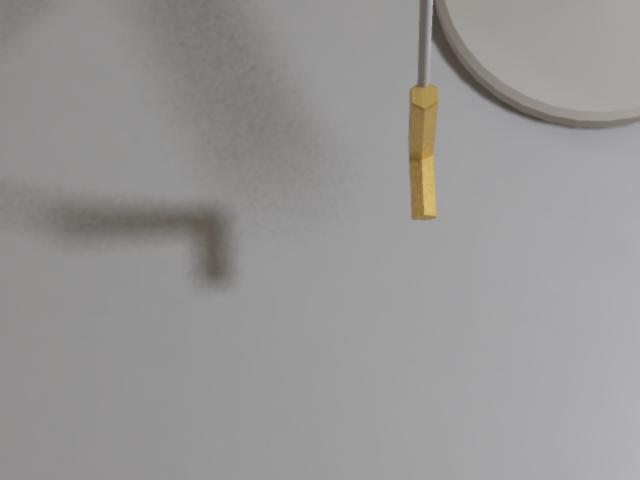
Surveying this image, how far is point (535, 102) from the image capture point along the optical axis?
601 millimetres

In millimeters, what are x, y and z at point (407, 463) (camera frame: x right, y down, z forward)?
(34, 88, 579)

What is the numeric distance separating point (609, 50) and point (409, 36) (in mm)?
84

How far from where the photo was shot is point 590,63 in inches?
23.73

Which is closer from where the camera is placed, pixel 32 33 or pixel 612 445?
pixel 612 445

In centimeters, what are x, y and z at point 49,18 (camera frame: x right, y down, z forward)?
(-11.7, -9.5, 63.6)

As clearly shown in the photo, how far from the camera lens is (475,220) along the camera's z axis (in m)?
0.60

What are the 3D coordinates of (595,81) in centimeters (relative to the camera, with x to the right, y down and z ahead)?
(11.2, -6.5, 60.1)

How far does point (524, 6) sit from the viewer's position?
2.003 ft

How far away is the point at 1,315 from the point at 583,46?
0.26 m

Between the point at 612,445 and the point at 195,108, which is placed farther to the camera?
the point at 195,108

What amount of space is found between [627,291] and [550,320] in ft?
0.11

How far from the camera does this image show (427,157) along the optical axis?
486 millimetres

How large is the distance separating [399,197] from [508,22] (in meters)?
0.09

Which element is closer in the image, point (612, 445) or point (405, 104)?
point (612, 445)

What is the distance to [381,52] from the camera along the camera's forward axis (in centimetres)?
62.4

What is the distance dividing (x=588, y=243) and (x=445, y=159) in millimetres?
68

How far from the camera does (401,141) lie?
613 millimetres

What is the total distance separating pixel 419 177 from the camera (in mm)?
484

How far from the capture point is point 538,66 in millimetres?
604
